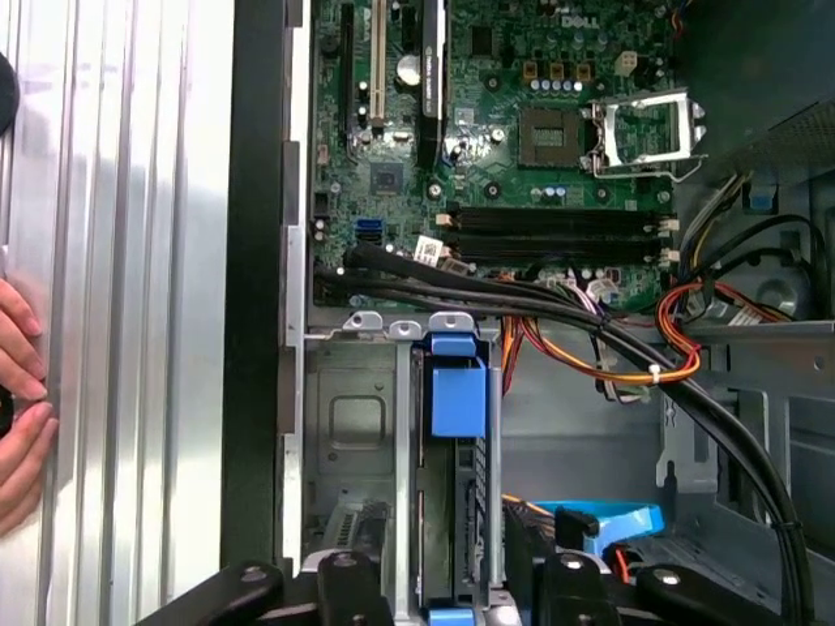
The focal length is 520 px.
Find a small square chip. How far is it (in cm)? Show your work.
Pixel: (386, 175)
Edges: (371, 179), (403, 179)
Apparent span = 403 - 371 = 32 px
Real span ~ 2.2 cm
Depth = focal length * real span / apparent span = 520 * 2.2 / 32 = 35.8 cm
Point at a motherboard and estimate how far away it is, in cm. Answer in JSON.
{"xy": [457, 133], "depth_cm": 34.8}
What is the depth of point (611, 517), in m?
0.176
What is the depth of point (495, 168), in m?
0.347
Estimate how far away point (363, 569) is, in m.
0.104
